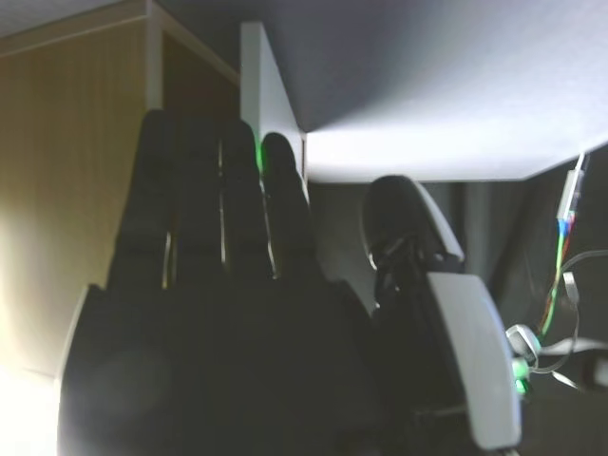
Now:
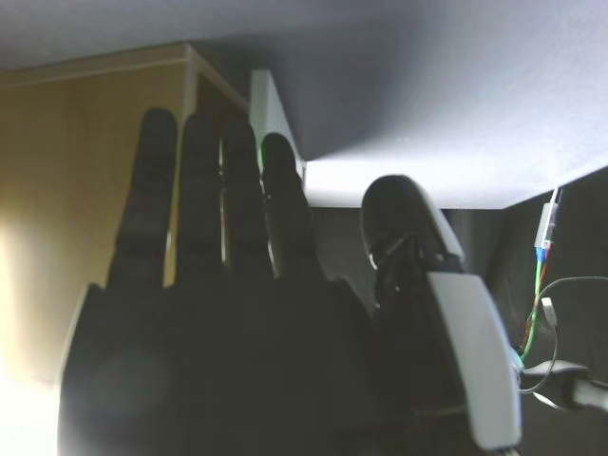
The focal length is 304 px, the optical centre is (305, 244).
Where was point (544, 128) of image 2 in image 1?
[570, 82]
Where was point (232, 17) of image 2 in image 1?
out of view
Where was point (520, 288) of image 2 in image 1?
[540, 262]
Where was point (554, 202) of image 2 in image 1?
[579, 169]
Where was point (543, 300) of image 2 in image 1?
[565, 275]
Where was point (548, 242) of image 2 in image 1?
[572, 213]
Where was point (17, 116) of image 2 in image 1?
out of view
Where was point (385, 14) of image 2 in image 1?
out of view
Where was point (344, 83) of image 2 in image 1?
[333, 35]
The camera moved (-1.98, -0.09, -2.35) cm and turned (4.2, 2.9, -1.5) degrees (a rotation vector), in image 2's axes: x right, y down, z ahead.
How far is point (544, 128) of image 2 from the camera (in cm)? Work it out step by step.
In image 1: (570, 82)
Lens distortion: too large to triangulate
Depth ≈ 31.8 cm
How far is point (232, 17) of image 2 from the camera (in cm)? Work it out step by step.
In image 1: out of view, so can't triangulate
Depth ≈ 18.5 cm
